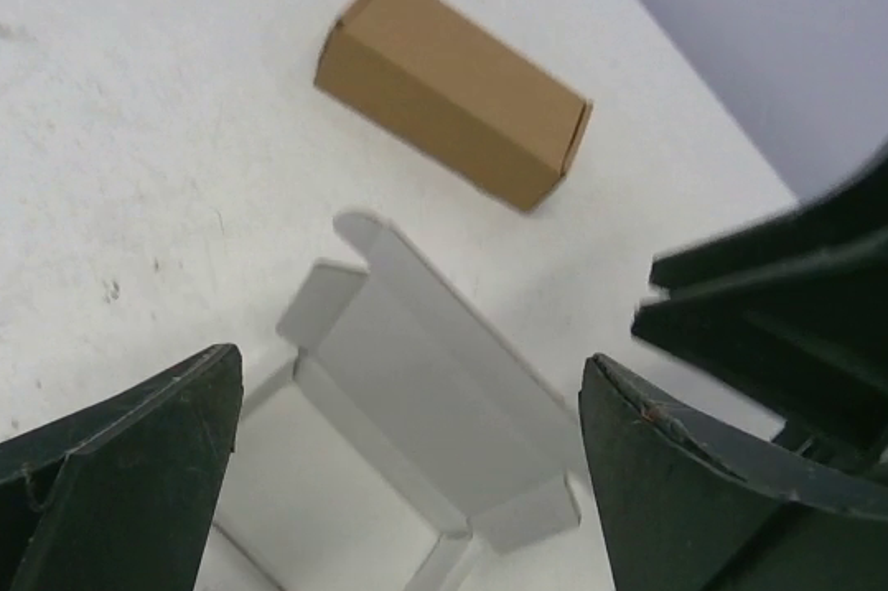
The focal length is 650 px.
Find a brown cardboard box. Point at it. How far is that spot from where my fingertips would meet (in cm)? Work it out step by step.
Where the fingertips would meet: at (408, 365), depth ≈ 14.9 cm
Brown cardboard box: at (406, 60), depth ≈ 42.0 cm
Ahead = object depth − fingertip depth = 42.0 − 14.9 = 27.1 cm
Right of the fingertips ≈ -1.0 cm
Down from the fingertips ≈ -16.7 cm
Distance = √(ahead² + right² + down²) = √(27.1² + (-1.0)² + (-16.7)²) = 31.8 cm
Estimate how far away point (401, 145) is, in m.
0.455
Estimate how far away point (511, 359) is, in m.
0.249
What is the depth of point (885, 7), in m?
0.609
